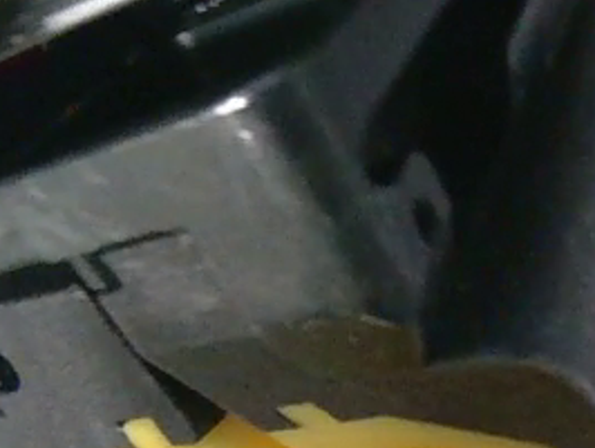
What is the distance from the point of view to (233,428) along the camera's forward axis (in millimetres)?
71

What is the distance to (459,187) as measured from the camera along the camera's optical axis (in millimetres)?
64

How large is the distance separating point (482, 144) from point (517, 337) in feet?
0.07

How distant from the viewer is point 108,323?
0.06 m

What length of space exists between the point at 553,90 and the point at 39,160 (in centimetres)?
4.3

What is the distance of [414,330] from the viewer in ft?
0.16

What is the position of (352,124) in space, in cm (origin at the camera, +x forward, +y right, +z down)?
(4.5, 0.3, -0.5)

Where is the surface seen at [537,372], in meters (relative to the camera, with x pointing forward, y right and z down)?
(0.051, 0.014, 0.009)

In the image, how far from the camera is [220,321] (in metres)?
0.05

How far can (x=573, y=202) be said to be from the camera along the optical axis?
61mm

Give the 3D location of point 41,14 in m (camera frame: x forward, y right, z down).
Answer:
(0.052, -0.014, -0.011)

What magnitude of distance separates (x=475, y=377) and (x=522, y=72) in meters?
0.03

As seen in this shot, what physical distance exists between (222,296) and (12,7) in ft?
0.06

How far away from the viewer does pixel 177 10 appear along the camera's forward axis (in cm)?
5.8

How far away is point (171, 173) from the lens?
4.6cm

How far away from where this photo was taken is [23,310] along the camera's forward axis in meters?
0.07
